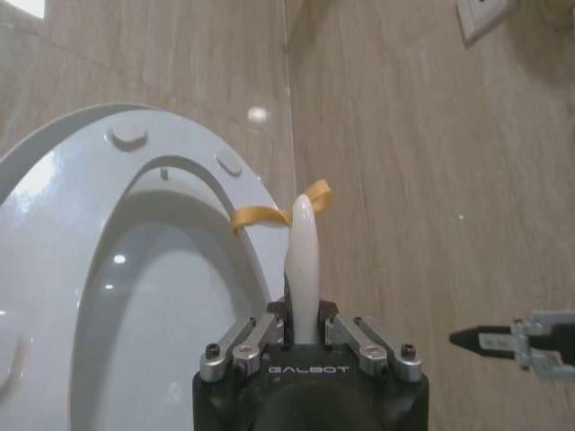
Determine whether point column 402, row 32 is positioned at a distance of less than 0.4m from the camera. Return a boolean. false
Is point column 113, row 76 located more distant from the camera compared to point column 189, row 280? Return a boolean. true
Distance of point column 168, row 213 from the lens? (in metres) 0.391
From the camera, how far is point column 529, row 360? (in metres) 0.229
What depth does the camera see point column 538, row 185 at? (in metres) 0.460
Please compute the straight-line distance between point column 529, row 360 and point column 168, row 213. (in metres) 0.399
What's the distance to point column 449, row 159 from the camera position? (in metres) 0.576
